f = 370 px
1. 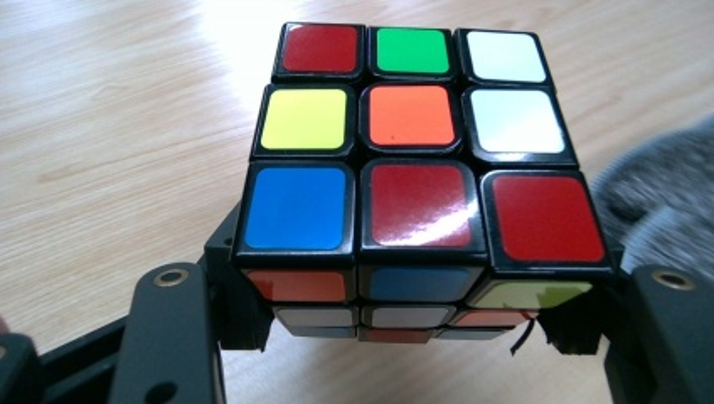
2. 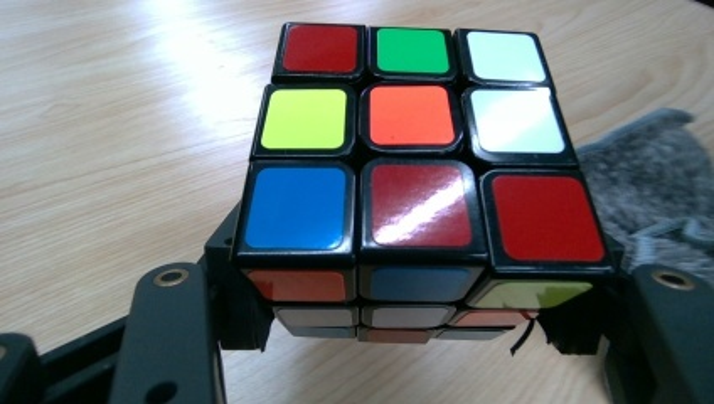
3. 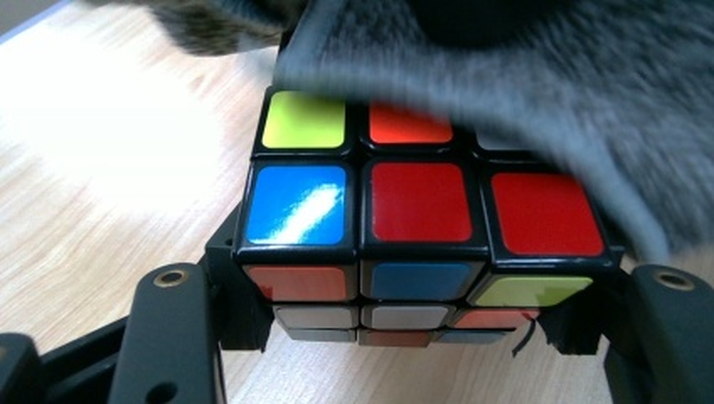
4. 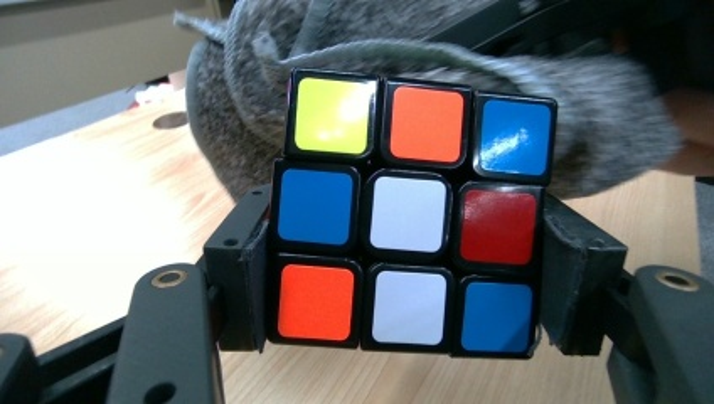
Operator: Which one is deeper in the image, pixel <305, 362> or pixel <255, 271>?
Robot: Pixel <305, 362>
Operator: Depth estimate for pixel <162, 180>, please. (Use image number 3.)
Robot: 210 mm
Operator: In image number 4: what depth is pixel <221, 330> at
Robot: 75 mm
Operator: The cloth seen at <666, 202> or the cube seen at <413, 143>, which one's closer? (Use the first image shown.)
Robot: The cube
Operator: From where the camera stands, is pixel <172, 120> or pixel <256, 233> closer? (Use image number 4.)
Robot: Pixel <256, 233>
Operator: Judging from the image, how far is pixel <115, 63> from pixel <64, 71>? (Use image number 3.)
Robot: 45 mm
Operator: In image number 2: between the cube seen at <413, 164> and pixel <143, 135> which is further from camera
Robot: Pixel <143, 135>
